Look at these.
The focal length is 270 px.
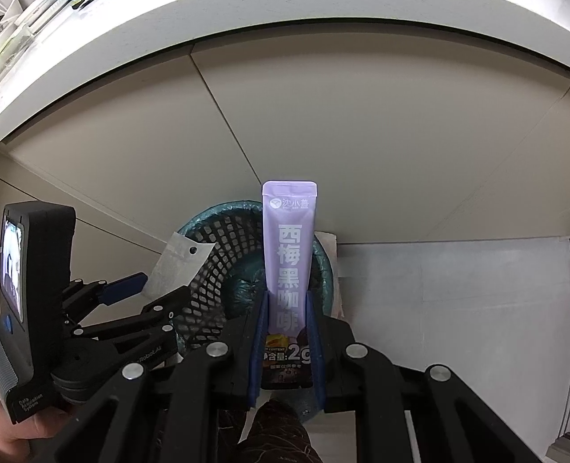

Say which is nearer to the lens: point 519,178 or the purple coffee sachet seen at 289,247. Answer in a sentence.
In the comparison between point 519,178 and the purple coffee sachet seen at 289,247, the closer to the camera is the purple coffee sachet seen at 289,247.
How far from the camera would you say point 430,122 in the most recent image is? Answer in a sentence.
From the lens, point 430,122 in the most recent image is about 9.8 in away.
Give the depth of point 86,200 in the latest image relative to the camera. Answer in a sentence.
The camera sees point 86,200 in the latest image at a depth of 19.4 in.
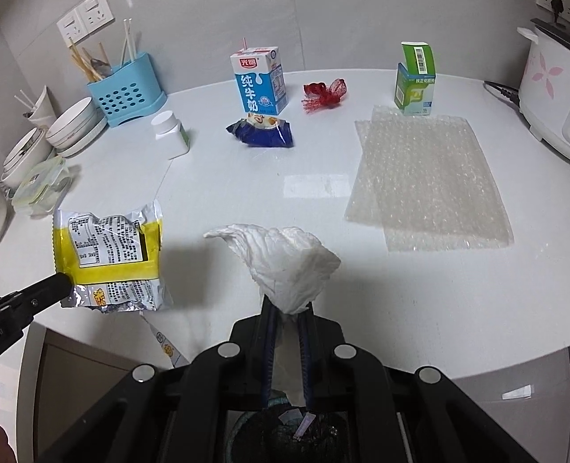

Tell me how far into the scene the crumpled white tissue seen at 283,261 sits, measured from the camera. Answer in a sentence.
From where the picture was taken, the crumpled white tissue seen at 283,261 is about 4.8 in away.
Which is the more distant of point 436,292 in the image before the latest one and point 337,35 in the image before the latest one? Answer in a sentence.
Of point 436,292 in the image before the latest one and point 337,35 in the image before the latest one, the more distant from the viewpoint is point 436,292 in the image before the latest one.
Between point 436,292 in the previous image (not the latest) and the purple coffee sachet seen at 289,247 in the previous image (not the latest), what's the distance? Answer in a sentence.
The real-world distance between point 436,292 in the previous image (not the latest) and the purple coffee sachet seen at 289,247 in the previous image (not the latest) is approximately 32.5 in.
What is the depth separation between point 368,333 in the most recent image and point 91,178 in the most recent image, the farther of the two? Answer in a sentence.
The depth gap between point 368,333 in the most recent image and the farther point 91,178 in the most recent image is 8.3 in.
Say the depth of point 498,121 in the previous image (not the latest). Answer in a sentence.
The range from the camera to point 498,121 in the previous image (not the latest) is 8.6 in.
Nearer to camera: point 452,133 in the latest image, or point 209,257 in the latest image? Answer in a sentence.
Out of point 452,133 in the latest image and point 209,257 in the latest image, closest to the camera is point 209,257 in the latest image.
